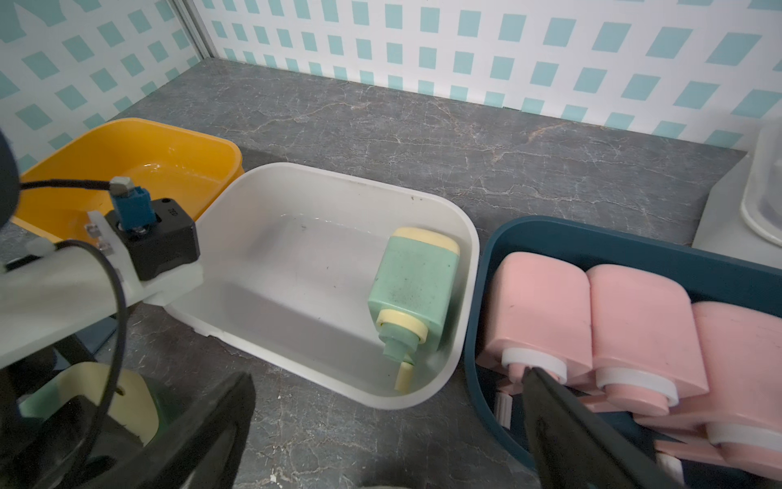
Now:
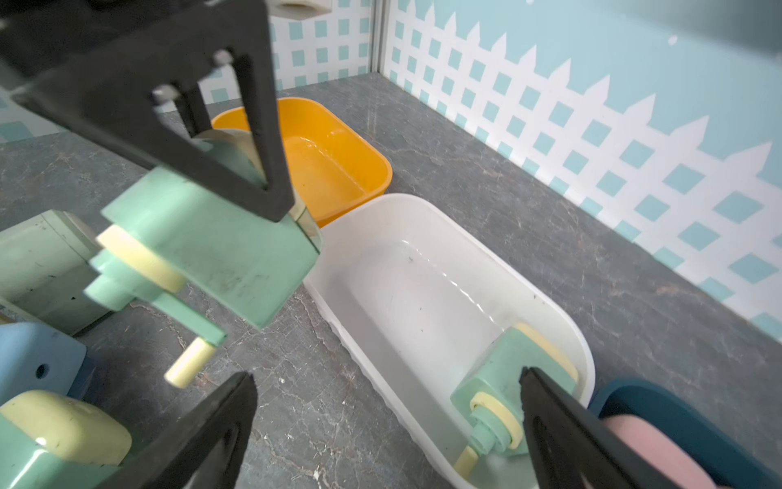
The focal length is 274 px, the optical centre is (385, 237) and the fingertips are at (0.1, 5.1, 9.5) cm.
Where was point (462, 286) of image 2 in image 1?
[356, 224]
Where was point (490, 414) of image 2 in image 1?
[392, 326]
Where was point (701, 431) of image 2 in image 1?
[573, 232]
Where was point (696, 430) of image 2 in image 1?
[568, 234]
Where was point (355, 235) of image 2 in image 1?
[232, 232]
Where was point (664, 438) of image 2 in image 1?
[541, 256]
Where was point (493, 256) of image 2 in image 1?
[366, 181]
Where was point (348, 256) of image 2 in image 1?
[236, 258]
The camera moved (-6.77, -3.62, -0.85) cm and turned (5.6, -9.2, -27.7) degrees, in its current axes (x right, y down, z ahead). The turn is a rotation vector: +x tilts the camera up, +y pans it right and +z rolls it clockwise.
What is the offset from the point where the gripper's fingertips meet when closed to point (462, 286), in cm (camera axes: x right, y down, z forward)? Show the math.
Same point in image 1: (356, 224)
Lens distortion: small
Without the rotation = (356, 224) rotated by (-5.6, 9.2, 27.7) degrees = (401, 248)
Disparity in x = 401 − 462 = -61 px
Pixels from centre = 401 − 385 = 16 px
Depth = (focal length × move right − pixels from centre × move ahead) ÷ disparity = (274 × (-6.77) − 16 × (-0.85)) ÷ (-61) = (-1854.98 − (-13.6)) ÷ (-61) = -1841.38 ÷ (-61) = 30.2 cm
Right of the camera ≈ 8.6 cm
Down from the camera ≈ 5.1 cm
Offset = (right, down, depth) − fingertips = (8.6, 5.1, 30.2) − (0.1, 5.1, 9.5) = (8.5, 0.0, 20.7) cm
Between the fingers? no
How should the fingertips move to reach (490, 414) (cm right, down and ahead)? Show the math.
Same point in image 1: (392, 326)
Lens distortion: small
Without the rotation = (392, 326) rotated by (-5.6, 9.2, 27.7) degrees = (385, 359)
Disparity in x = 385 − 490 = -105 px
Pixels from centre = 385 − 385 = 0 px
Depth = (focal length × move right − pixels from centre × move ahead) ÷ disparity = (274 × (-6.77) − 0 × (-0.85)) ÷ (-105) = (-1854.98 − 0) ÷ (-105) = -1854.98 ÷ (-105) = 17.7 cm
Right of the camera ≈ 6.8 cm
Down from the camera ≈ 10.7 cm
Offset = (right, down, depth) − fingertips = (6.8, 10.7, 17.7) − (0.1, 5.1, 9.5) = (6.7, 5.6, 8.2) cm
Between the fingers? no
